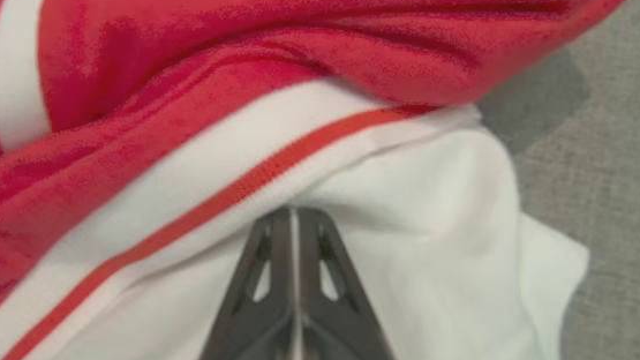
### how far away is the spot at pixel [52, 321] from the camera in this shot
Estimated at 4.3 inches.

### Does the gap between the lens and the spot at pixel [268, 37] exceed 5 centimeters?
Yes

